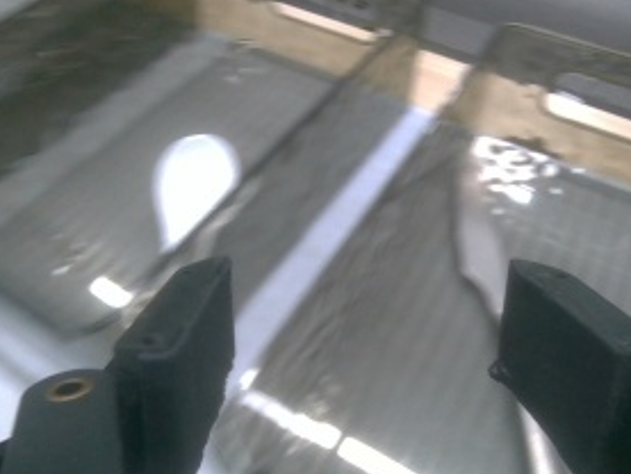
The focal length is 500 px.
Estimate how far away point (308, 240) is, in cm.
27.4
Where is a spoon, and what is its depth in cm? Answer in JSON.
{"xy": [192, 185], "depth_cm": 27.1}
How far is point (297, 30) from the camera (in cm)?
35.6
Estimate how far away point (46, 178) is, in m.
0.298
